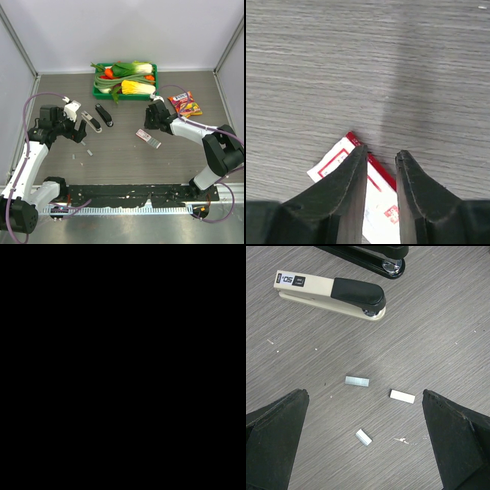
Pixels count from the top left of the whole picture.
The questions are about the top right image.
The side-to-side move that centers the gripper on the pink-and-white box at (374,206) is 5mm left.
